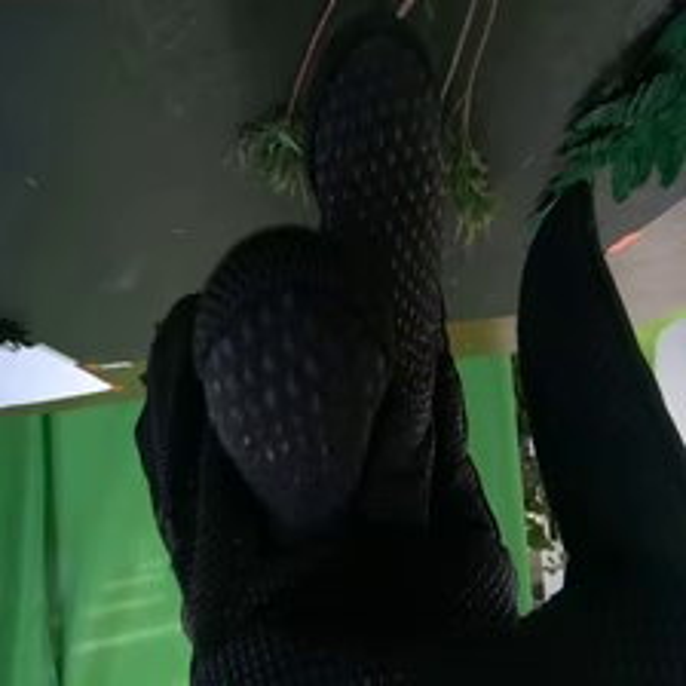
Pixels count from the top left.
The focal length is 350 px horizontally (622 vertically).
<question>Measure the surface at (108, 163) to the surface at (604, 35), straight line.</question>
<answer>Approx. 0.188 metres</answer>
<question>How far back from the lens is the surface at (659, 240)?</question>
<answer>Approx. 0.261 metres</answer>
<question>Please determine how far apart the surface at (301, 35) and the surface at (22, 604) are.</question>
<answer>Approx. 1.495 metres</answer>
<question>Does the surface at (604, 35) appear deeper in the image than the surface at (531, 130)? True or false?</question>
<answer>False</answer>
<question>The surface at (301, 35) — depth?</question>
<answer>Approx. 0.110 metres</answer>
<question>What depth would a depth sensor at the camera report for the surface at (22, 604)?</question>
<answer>Approx. 1.085 metres</answer>
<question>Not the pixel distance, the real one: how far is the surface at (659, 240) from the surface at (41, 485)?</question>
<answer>Approx. 1.555 metres</answer>
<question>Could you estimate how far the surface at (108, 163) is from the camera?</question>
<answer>Approx. 0.137 metres</answer>
